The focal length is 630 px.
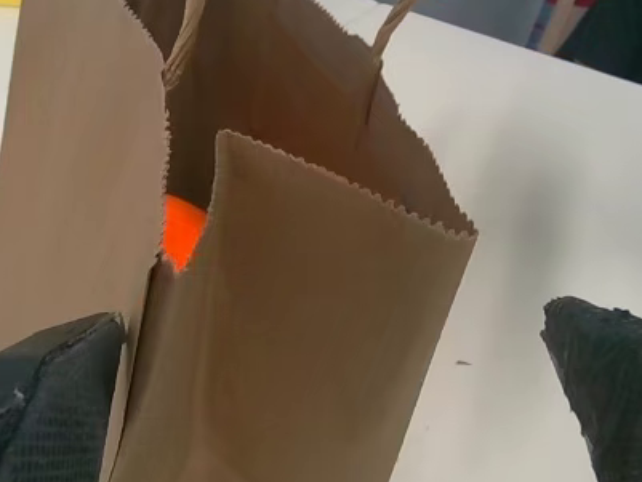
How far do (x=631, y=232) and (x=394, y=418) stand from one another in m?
0.33

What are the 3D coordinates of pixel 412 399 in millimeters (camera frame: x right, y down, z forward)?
(22, 39, 152)

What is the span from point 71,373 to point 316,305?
6.5cm

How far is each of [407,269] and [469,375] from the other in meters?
0.18

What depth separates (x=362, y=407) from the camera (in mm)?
149

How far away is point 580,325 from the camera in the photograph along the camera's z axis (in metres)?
0.09

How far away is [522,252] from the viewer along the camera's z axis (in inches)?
14.93

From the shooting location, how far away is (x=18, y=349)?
0.249 ft

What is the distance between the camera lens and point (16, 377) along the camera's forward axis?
69 mm

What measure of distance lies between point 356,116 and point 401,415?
7.4 centimetres

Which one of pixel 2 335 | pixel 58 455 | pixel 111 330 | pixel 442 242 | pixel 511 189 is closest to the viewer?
pixel 58 455

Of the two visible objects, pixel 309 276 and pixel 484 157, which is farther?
pixel 484 157

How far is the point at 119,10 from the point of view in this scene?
0.13 metres

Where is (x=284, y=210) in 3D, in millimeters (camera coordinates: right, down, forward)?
(-7, -6, 122)

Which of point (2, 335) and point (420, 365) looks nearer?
point (420, 365)

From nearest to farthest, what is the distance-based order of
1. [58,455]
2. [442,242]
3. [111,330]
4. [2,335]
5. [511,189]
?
[58,455], [111,330], [442,242], [2,335], [511,189]

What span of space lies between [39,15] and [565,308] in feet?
0.55

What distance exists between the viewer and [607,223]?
0.42m

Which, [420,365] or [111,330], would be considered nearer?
[111,330]

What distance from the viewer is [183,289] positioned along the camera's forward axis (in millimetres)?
102

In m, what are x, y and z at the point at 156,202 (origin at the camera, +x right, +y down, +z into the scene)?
(-0.027, -0.006, 0.102)

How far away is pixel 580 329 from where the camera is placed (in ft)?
0.30
